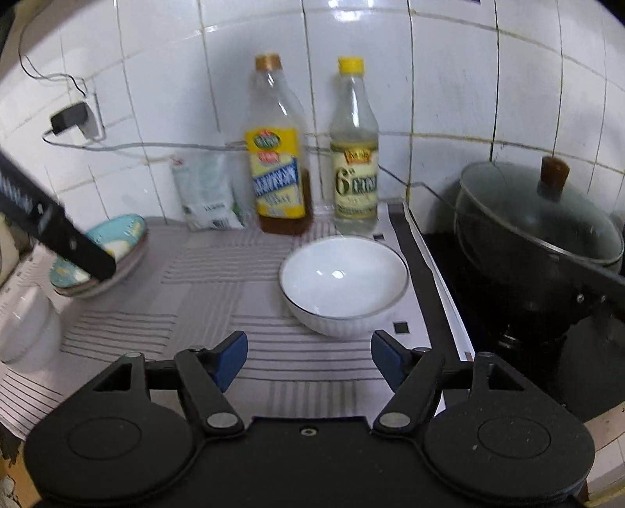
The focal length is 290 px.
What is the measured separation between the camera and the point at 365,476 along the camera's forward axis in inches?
1.60

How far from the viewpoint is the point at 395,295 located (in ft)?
0.896

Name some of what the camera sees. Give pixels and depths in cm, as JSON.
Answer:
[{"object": "white bowl", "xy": [344, 285], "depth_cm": 33.1}]

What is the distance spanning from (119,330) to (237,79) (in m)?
0.407

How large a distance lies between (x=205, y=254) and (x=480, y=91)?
0.533 metres

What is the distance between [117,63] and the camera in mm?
316

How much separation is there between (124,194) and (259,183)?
0.319 metres

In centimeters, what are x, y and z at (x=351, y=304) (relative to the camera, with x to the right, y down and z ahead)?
(4.7, 4.0, 31.4)

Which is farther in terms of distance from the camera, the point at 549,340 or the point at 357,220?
the point at 357,220

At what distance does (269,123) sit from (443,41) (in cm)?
30.7

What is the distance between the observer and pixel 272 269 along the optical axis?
1.306 feet

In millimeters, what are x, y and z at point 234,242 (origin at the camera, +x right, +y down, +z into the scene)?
(-122, -43, 457)

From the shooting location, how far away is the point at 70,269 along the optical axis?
0.383 meters

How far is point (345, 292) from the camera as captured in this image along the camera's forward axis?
32.6 cm

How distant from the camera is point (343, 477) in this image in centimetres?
4.1

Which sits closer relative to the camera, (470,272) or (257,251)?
(470,272)

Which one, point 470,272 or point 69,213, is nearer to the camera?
point 470,272

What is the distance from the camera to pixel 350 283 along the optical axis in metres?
0.331
